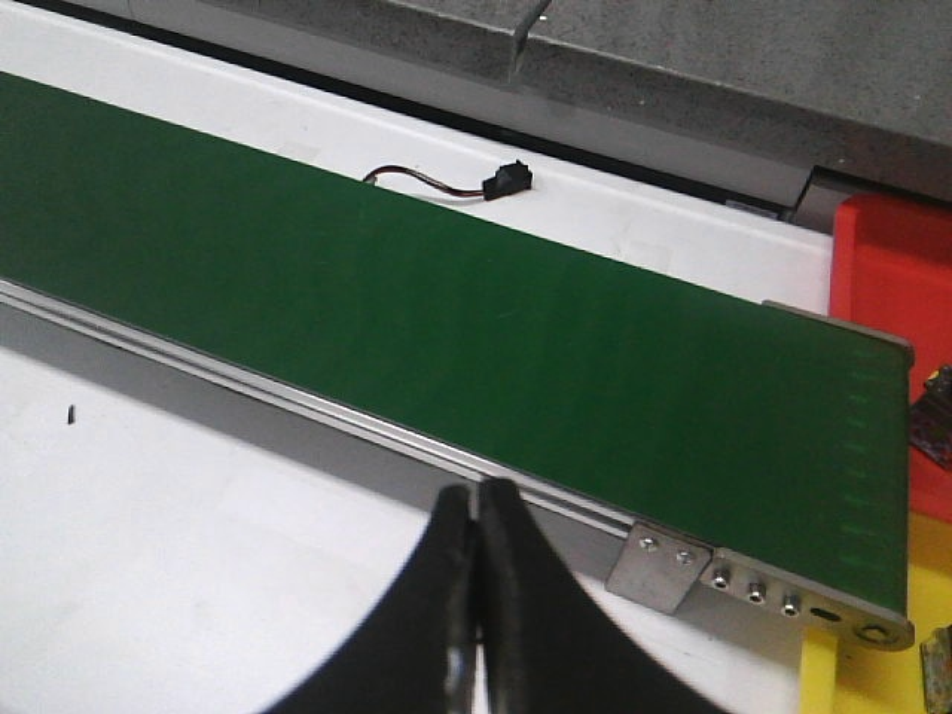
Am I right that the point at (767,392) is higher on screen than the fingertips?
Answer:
Yes.
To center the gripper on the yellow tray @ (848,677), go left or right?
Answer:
Right.
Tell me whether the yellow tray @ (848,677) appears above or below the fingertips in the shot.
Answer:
Below.
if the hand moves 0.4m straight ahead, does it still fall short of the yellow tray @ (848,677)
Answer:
No.
